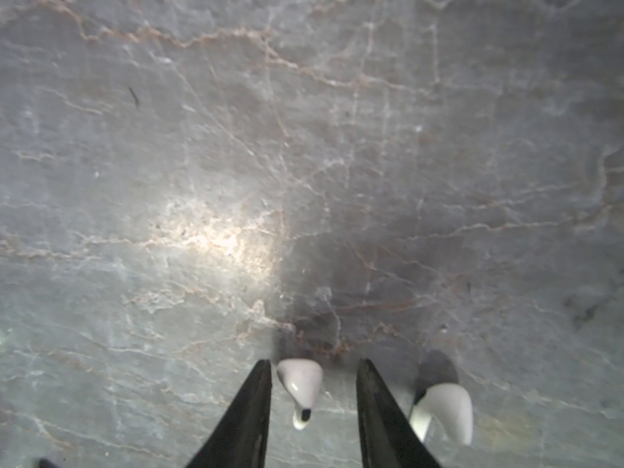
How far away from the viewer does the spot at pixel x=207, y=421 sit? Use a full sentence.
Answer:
The z-distance from the camera to the spot at pixel x=207, y=421 is 12 centimetres.
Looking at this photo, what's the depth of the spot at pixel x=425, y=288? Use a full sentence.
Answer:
The depth of the spot at pixel x=425, y=288 is 9 centimetres.
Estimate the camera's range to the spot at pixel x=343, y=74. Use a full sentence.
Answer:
The spot at pixel x=343, y=74 appears at a camera distance of 7 centimetres.
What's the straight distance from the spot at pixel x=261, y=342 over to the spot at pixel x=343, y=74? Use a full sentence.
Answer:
Going straight from the spot at pixel x=261, y=342 to the spot at pixel x=343, y=74 covers 9 centimetres.
